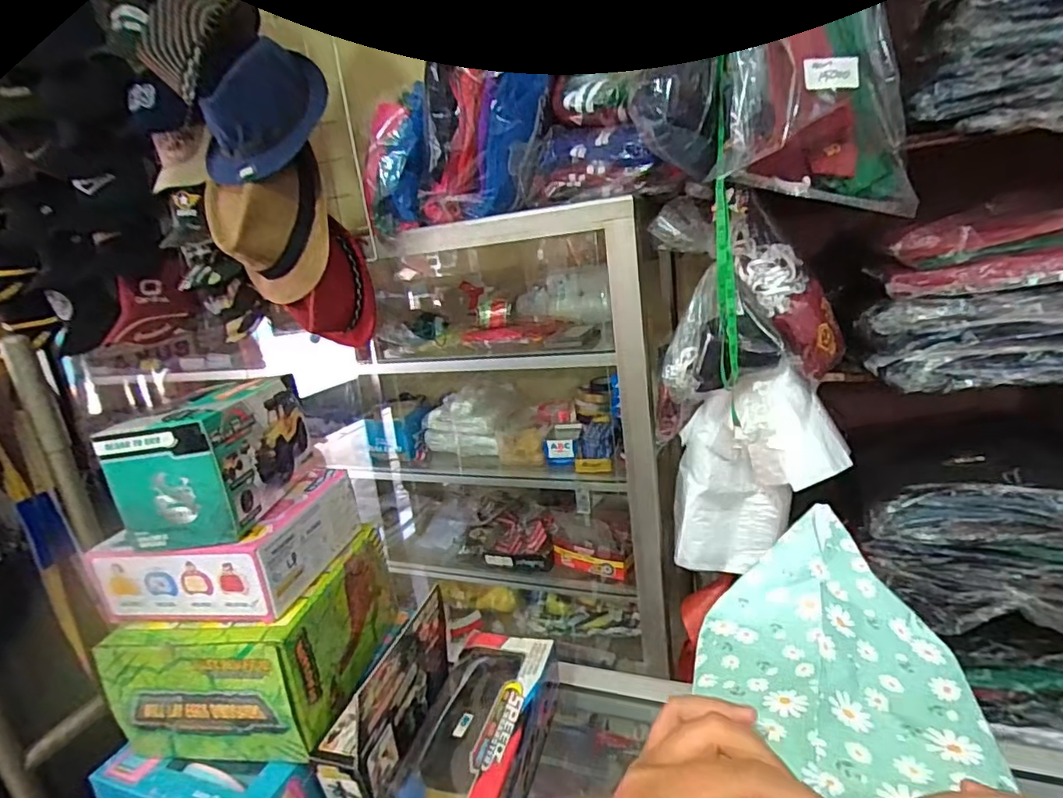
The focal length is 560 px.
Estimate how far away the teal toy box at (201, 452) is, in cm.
42.8
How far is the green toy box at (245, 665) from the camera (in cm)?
45.9
